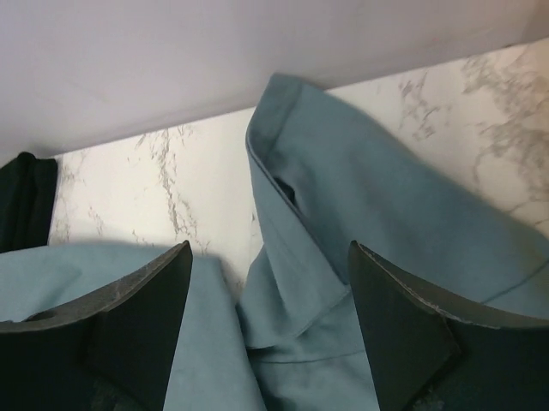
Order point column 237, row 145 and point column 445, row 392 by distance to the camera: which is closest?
Closer: point column 445, row 392
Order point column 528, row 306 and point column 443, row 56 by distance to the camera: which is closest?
Closer: point column 528, row 306
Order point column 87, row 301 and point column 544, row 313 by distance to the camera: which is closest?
Closer: point column 87, row 301
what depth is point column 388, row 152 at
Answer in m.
Roughly 0.211 metres from the viewpoint.
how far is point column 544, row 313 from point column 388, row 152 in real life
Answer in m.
That's roughly 0.114 metres.
